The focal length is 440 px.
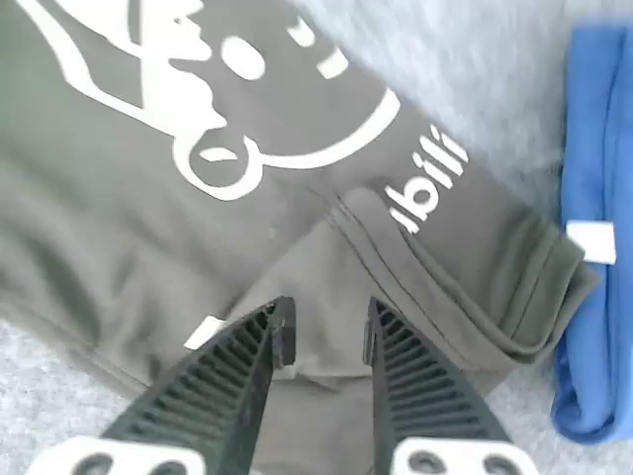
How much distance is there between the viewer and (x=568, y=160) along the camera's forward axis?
0.174m

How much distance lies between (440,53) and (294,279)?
0.100m

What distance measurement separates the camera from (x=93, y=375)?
177mm

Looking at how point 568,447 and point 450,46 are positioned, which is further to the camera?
point 568,447

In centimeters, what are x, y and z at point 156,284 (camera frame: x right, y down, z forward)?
(-6.5, 1.8, 17.1)

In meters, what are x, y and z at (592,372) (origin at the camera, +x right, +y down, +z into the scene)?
(0.101, 0.051, 0.170)

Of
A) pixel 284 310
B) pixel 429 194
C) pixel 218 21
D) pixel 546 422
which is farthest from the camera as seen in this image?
pixel 546 422

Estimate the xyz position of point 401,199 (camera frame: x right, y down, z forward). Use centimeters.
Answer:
(3.0, -1.5, 17.6)

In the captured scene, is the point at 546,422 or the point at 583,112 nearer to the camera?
the point at 583,112

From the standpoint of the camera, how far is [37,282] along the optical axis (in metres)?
0.167

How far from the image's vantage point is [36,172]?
159mm

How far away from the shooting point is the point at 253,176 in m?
0.168

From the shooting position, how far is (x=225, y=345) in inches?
4.19

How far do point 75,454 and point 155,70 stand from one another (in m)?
0.129

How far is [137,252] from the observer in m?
0.168

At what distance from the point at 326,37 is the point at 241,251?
8.5 centimetres

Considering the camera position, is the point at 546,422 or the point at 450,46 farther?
the point at 546,422

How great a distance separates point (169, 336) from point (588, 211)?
16.9cm

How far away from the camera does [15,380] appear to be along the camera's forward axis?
0.174 m

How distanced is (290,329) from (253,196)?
0.065 m

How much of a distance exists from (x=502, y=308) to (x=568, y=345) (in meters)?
0.030

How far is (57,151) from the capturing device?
0.521 ft

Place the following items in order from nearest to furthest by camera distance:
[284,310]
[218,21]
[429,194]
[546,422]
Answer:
1. [284,310]
2. [218,21]
3. [429,194]
4. [546,422]
